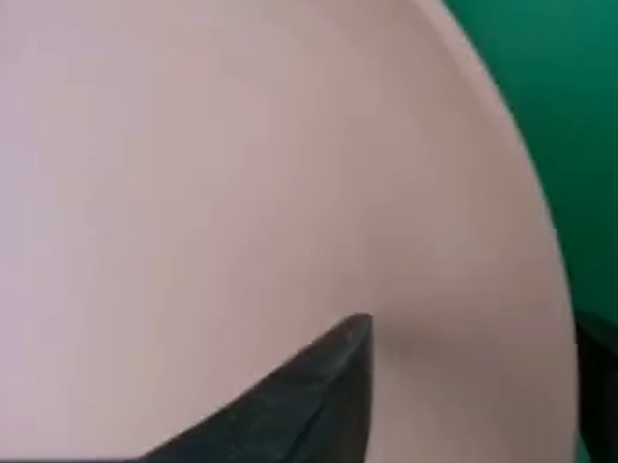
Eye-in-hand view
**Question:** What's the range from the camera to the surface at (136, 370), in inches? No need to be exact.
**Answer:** Around 5 in

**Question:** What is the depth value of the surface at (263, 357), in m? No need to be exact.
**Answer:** Around 0.12 m

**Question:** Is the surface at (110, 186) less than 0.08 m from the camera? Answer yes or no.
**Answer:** No

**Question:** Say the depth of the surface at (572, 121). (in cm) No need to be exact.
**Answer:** Around 9 cm

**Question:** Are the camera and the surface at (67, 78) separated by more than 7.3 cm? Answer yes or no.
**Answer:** Yes

